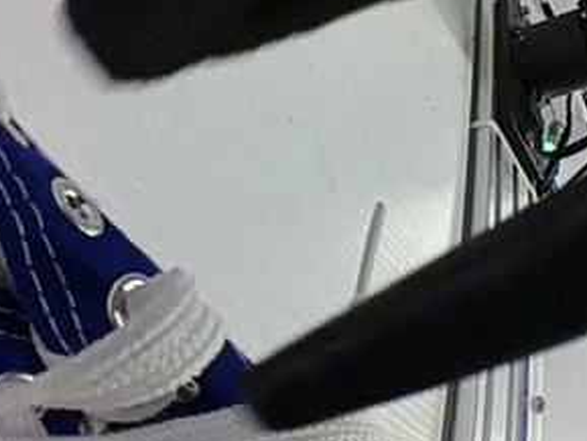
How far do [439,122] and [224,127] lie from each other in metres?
0.200

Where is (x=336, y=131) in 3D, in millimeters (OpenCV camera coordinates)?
(18, -38, 289)

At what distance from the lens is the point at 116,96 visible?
0.618ft

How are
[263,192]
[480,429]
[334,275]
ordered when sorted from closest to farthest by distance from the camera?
[263,192] < [334,275] < [480,429]

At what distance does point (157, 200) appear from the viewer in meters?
0.194

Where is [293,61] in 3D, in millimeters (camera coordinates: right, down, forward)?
(0, -63, 272)

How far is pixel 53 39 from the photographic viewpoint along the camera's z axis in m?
0.172

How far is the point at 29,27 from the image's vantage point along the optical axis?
0.166 m

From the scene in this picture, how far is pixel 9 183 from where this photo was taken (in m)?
0.082

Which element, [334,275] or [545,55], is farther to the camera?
[545,55]

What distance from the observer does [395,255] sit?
1.004 ft

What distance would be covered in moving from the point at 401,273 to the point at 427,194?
6.4 cm

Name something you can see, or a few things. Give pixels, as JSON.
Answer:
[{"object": "white lace", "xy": [114, 423]}]

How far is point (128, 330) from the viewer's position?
81 mm

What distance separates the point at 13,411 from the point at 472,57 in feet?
1.505

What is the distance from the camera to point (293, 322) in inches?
9.19

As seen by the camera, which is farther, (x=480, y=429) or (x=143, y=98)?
(x=480, y=429)

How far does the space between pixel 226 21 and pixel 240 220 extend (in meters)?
0.165
